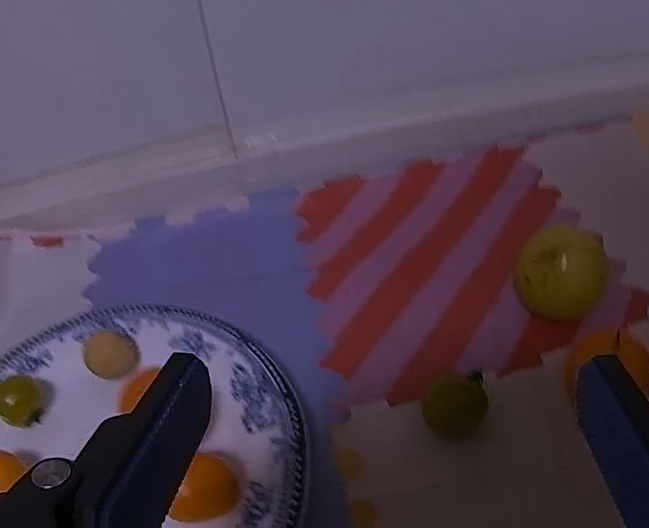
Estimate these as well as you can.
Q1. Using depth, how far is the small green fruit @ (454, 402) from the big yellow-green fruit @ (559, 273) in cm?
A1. 8 centimeters

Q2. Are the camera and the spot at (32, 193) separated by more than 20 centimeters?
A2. Yes

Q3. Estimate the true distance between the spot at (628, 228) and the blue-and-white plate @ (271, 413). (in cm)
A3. 24 centimeters

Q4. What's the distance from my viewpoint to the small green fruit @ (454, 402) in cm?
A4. 23 centimeters

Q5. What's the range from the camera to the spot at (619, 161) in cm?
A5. 37 centimeters

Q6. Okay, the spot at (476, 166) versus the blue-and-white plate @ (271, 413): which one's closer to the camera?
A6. The blue-and-white plate @ (271, 413)

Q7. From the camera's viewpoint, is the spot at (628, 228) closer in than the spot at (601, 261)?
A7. No

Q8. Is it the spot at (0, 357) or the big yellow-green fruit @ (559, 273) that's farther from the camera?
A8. The spot at (0, 357)

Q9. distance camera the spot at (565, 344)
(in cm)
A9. 26 centimeters

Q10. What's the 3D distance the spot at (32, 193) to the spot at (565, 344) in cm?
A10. 38 centimeters

